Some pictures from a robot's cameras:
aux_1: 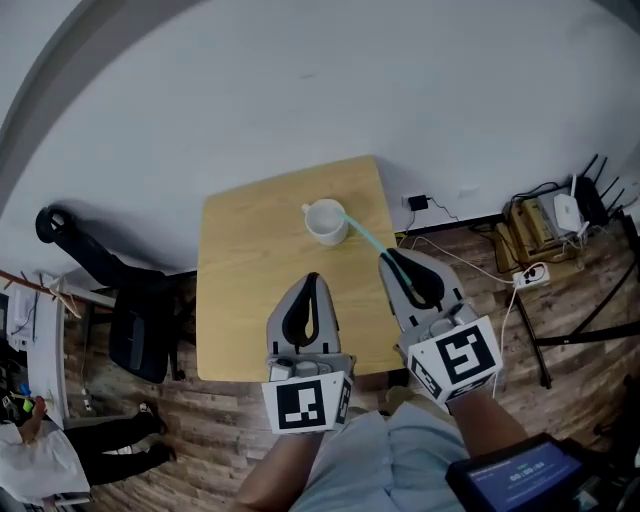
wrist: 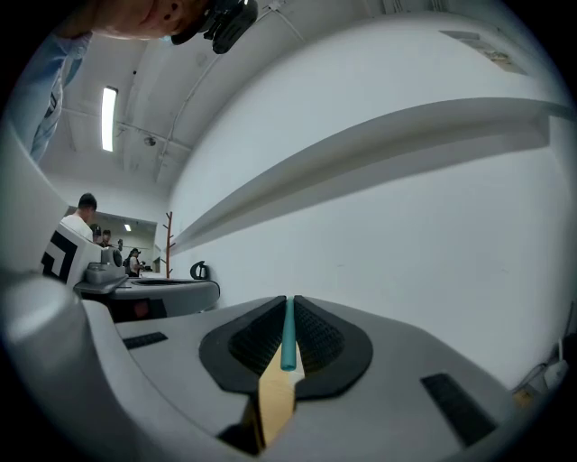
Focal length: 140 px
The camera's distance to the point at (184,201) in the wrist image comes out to 56.3 inches.
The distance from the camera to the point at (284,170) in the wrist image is 22.5 inches.
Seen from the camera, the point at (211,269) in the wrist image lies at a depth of 42.1 inches.
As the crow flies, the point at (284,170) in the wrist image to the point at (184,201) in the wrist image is 61.0 inches.
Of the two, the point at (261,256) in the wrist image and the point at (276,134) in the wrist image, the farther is the point at (261,256) in the wrist image.
